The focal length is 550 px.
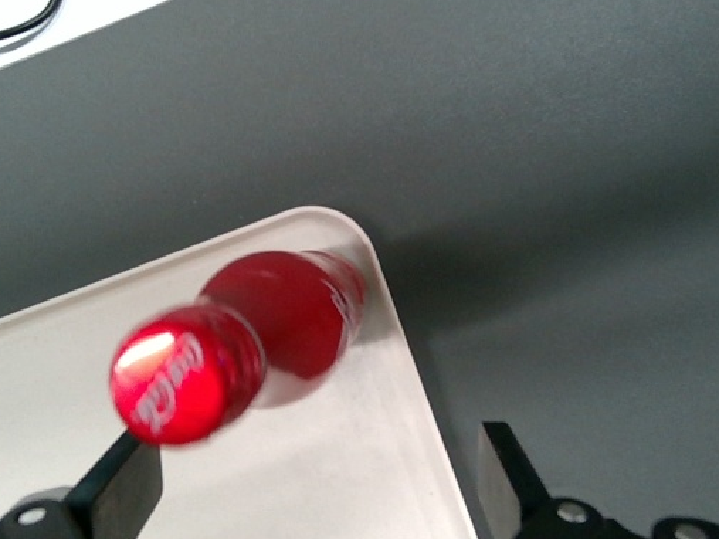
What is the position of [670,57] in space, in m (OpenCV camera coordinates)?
(0.158, -0.108, 0.274)

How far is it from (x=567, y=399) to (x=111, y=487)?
23.2cm

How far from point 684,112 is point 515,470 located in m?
0.240

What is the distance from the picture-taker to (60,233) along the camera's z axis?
0.970 ft

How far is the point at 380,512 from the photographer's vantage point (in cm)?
28.7

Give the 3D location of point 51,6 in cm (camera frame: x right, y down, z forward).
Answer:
(-17.6, -15.0, 30.0)

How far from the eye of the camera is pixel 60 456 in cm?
29.7

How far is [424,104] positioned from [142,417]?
225 millimetres

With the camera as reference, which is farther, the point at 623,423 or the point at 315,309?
the point at 623,423

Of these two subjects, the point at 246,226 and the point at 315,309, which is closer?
the point at 315,309

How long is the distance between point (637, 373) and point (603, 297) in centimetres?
4.2

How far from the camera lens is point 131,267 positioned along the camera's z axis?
29.4 centimetres

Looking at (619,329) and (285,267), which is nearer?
(285,267)

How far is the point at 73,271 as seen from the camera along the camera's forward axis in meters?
0.296

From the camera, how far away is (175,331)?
0.104m

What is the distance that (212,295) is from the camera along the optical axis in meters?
0.151

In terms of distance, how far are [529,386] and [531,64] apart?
0.543 ft

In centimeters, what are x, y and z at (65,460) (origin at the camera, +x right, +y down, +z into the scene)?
(-16.0, 10.4, 29.7)

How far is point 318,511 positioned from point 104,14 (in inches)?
11.76

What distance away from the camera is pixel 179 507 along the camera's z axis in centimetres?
29.4

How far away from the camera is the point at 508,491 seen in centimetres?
11.1
